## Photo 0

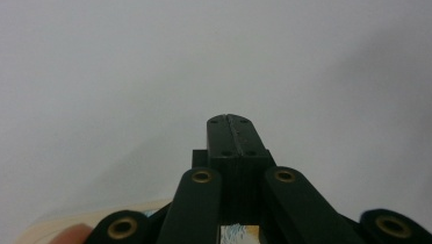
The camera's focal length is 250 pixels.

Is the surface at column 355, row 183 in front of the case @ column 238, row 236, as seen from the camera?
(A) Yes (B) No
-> (B) No
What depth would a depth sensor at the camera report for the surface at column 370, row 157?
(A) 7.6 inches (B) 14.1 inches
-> (A) 7.6 inches
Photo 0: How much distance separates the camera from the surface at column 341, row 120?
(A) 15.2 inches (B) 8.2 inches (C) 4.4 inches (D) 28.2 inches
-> (B) 8.2 inches
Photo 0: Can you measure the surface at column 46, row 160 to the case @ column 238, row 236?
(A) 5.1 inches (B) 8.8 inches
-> (A) 5.1 inches
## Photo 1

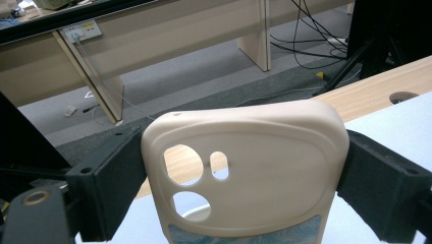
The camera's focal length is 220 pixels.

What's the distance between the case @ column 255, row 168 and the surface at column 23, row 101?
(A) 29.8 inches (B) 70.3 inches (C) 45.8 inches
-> (B) 70.3 inches
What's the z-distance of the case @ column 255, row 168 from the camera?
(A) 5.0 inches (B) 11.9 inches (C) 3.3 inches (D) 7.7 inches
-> (C) 3.3 inches
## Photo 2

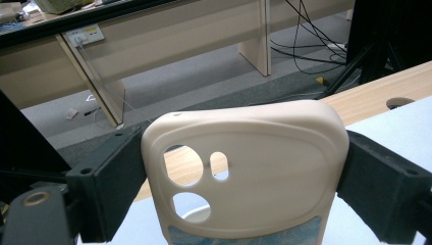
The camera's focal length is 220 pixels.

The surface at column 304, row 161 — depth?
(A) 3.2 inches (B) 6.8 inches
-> (A) 3.2 inches
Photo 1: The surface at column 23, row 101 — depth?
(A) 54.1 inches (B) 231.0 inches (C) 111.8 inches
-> (A) 54.1 inches
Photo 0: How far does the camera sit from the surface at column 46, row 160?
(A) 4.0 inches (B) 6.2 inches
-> (B) 6.2 inches
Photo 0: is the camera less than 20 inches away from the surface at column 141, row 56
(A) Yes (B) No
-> (A) Yes
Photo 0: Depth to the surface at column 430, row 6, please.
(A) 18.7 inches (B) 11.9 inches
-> (B) 11.9 inches
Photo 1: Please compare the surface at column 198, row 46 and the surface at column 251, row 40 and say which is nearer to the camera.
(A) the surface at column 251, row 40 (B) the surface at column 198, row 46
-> (B) the surface at column 198, row 46
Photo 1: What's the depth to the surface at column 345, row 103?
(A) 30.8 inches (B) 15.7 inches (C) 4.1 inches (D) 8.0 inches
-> (B) 15.7 inches
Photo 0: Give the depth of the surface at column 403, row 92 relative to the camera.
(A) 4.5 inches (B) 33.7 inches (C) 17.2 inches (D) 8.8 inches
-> (D) 8.8 inches
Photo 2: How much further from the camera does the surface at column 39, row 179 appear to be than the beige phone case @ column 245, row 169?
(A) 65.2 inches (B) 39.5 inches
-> (B) 39.5 inches
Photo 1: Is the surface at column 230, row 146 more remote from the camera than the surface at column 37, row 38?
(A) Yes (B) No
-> (B) No
